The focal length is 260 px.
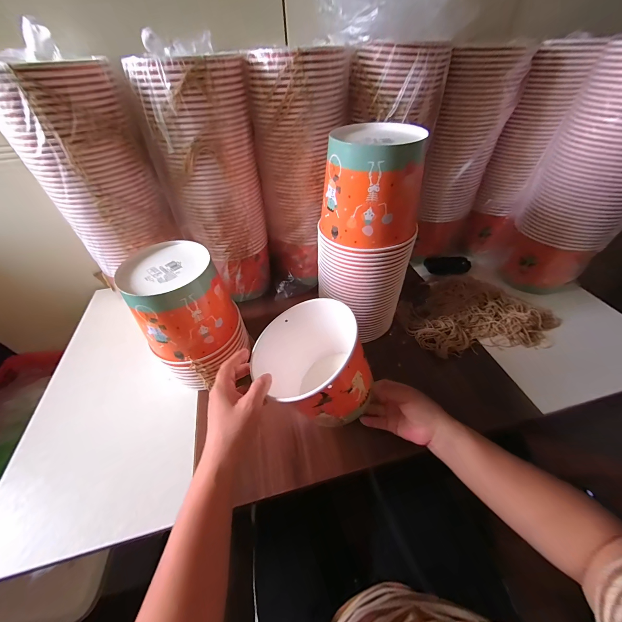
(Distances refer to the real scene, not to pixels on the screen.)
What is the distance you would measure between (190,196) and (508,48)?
1.844 feet

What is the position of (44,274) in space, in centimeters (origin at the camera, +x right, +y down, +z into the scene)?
(-94.7, -13.0, 93.8)

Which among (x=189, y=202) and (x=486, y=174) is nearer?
(x=189, y=202)

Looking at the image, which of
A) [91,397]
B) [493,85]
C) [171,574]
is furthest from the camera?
[91,397]

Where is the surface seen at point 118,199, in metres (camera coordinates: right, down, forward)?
(-0.314, -0.181, 0.431)

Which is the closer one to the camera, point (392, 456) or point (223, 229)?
point (392, 456)

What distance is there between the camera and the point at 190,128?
39.2 centimetres

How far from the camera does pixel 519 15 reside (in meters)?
0.56

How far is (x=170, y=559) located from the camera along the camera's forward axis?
0.24m

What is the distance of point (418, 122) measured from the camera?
18.13 inches

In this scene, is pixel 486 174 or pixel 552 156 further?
pixel 486 174

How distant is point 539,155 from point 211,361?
2.500ft

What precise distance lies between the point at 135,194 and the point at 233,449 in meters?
0.44

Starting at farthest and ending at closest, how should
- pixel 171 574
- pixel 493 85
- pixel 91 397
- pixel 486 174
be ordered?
pixel 486 174
pixel 91 397
pixel 493 85
pixel 171 574

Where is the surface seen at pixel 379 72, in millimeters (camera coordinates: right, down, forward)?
(108, -376, 417)

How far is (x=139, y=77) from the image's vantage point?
0.36m

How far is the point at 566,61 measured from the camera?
47.5 centimetres

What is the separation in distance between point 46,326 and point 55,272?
197 mm

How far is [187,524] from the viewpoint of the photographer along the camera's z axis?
0.833 feet

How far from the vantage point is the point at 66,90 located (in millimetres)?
345

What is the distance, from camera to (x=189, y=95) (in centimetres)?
36.7

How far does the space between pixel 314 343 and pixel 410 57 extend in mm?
463

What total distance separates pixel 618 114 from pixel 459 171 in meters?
0.22
